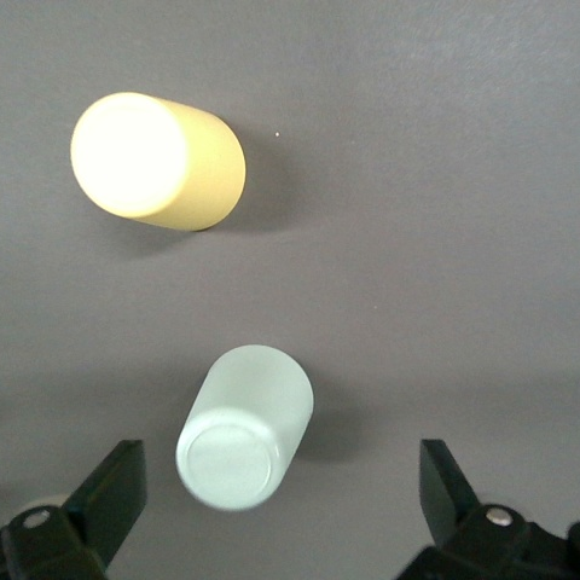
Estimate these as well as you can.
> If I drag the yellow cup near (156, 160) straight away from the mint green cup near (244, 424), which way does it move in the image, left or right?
left
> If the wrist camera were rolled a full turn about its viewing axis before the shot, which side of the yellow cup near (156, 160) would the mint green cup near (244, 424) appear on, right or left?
right
